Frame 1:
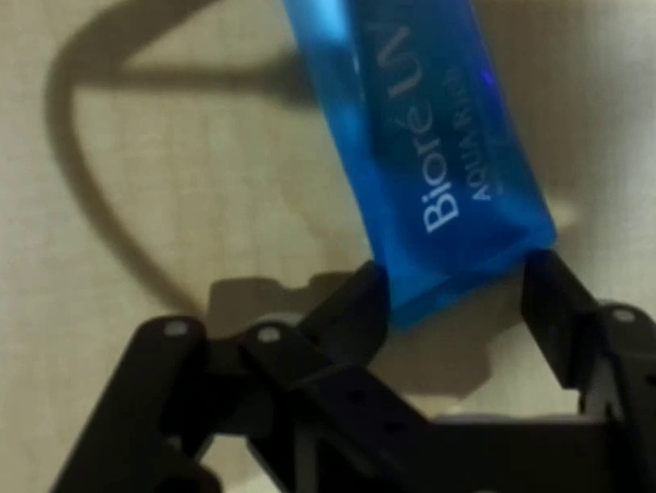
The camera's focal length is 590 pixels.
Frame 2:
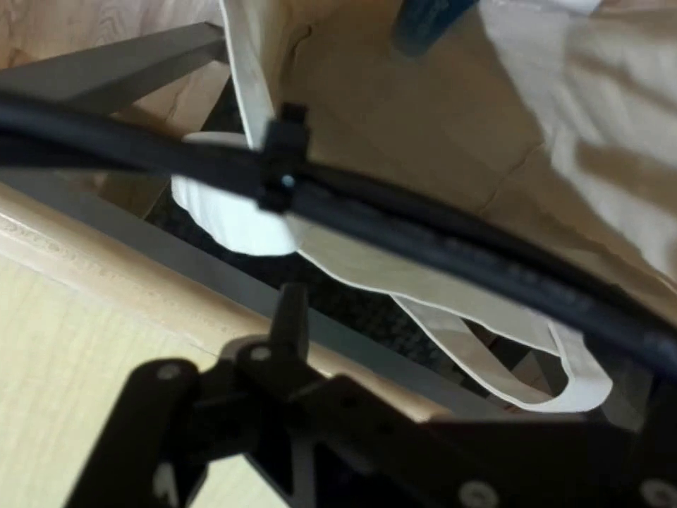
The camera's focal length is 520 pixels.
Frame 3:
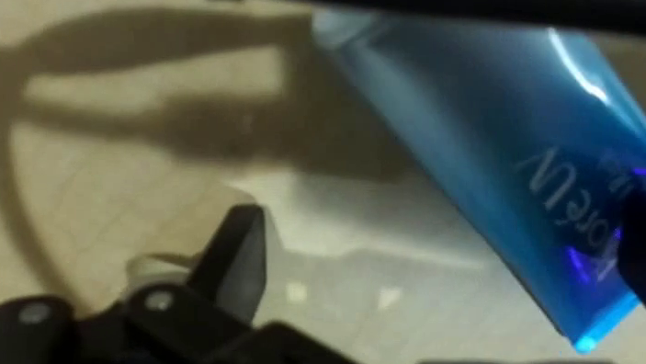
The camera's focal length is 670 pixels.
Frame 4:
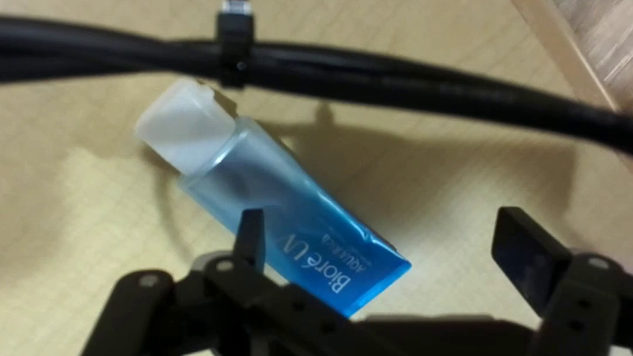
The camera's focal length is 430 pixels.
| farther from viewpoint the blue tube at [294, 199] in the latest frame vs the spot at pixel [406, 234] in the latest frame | the spot at pixel [406, 234] in the latest frame |
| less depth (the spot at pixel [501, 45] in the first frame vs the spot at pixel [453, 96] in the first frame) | the spot at pixel [453, 96] in the first frame |
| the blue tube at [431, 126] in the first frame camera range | 0.14 meters |
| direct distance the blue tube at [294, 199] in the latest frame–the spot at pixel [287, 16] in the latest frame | 0.08 meters |
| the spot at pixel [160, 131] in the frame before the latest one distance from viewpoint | 0.14 meters |
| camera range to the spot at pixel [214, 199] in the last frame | 0.18 meters |
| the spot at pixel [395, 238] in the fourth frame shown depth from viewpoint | 0.23 meters |
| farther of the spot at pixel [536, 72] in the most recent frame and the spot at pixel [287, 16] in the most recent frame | the spot at pixel [536, 72] in the most recent frame |
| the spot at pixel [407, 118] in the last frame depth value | 0.21 meters |
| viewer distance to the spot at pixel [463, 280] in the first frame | 0.15 meters |
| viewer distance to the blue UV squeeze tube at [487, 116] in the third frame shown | 0.13 meters |
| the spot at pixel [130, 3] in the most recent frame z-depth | 0.16 meters |
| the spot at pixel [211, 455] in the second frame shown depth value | 0.11 meters |
